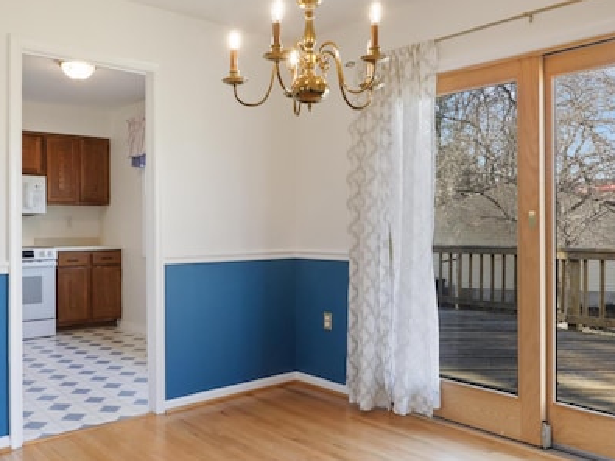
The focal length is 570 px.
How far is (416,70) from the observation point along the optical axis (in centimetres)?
352

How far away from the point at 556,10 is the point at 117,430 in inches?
129

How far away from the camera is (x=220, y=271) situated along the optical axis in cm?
396

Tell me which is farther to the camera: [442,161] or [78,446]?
[442,161]

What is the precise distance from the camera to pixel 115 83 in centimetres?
541

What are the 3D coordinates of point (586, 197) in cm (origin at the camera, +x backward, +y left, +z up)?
(-307, -139, 17)

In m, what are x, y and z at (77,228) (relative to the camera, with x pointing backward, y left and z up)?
(-6.79, 2.84, 0.03)

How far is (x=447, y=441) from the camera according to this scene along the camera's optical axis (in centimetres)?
325

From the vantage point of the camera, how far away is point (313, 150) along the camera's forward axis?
4.30 m

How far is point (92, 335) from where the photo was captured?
609 cm

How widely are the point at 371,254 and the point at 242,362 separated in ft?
4.08

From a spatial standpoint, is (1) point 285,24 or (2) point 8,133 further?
(1) point 285,24

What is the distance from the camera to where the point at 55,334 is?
19.6 ft

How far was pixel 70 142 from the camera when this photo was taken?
21.1 feet

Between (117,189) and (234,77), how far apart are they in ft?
16.6

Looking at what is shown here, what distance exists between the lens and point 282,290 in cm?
435

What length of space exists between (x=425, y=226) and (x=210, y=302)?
1.52 metres

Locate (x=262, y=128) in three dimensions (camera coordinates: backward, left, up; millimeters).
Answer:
(-4250, 344, 754)

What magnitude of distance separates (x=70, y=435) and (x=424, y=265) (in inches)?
89.9

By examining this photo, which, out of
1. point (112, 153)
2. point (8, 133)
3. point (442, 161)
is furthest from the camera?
point (112, 153)

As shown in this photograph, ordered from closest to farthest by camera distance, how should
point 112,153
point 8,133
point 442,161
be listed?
point 8,133 < point 442,161 < point 112,153

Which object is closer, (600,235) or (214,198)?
(600,235)

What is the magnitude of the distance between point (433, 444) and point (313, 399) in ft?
3.36
